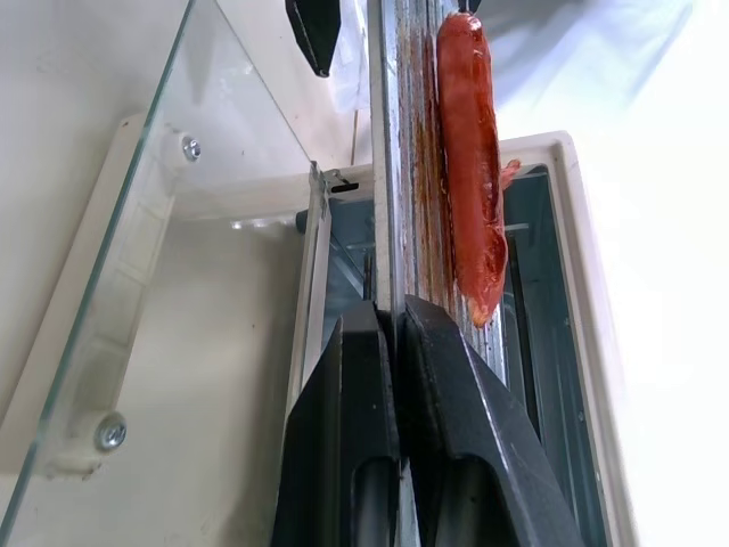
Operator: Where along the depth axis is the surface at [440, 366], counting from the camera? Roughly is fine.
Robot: It's roughly 3 in from the lens.
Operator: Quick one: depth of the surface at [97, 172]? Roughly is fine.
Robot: About 7 in from the camera.
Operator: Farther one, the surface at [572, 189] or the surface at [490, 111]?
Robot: The surface at [572, 189] is deeper.
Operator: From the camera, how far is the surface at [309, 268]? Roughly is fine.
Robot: Somewhere near 11 in.
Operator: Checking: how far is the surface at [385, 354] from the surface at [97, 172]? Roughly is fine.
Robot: ~6 in
